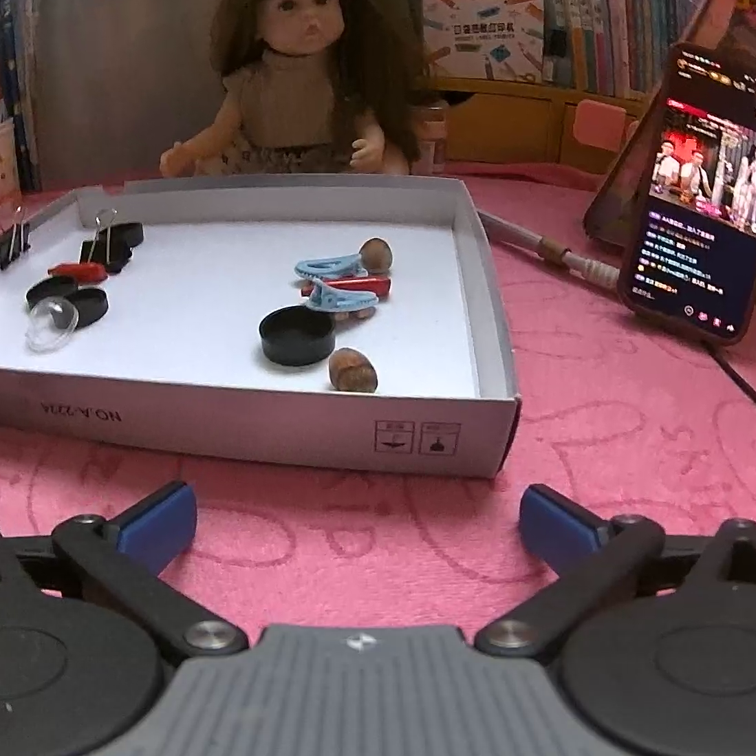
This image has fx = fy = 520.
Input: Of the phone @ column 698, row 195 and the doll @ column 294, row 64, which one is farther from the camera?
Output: doll
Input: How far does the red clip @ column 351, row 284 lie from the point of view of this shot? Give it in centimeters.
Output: 26.0
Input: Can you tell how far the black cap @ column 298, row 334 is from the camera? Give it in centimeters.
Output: 22.0
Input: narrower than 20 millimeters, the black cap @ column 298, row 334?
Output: no
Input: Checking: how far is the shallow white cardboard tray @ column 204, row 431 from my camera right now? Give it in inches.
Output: 6.6
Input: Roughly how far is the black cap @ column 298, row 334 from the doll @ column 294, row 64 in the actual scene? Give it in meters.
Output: 0.265
